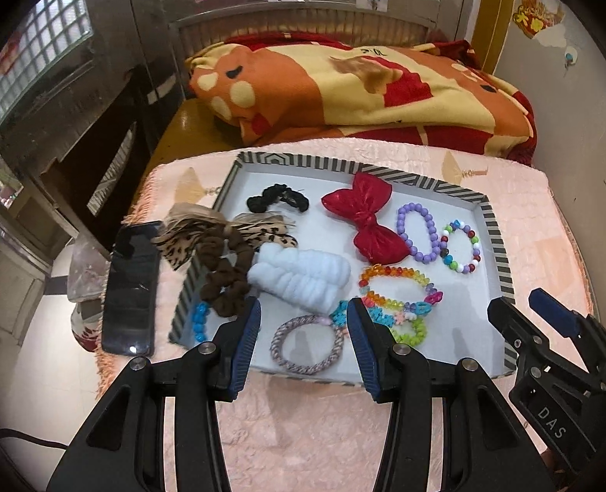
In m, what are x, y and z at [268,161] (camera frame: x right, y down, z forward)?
(-0.041, -0.102, 0.275)

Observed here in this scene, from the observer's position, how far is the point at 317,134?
0.301m

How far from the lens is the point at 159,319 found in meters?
0.204

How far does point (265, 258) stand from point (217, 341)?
0.407 feet

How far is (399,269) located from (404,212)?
74 millimetres

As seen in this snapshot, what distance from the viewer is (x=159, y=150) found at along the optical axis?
347mm

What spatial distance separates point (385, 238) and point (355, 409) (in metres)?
0.166

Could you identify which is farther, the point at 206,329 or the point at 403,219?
the point at 403,219

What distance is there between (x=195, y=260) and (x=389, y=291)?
0.185 m

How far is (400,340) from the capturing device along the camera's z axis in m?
0.192

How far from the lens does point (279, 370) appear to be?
0.609 ft

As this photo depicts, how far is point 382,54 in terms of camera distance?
0.331 m

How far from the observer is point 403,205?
0.271 m

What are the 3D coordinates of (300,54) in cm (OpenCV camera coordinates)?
(-0.4, -28.8, 27.6)

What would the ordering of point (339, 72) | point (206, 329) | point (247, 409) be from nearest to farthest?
point (247, 409), point (206, 329), point (339, 72)

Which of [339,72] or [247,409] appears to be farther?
[339,72]

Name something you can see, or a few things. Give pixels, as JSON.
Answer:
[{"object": "braided ring", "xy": [308, 345]}]

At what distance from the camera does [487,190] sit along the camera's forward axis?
0.969 feet
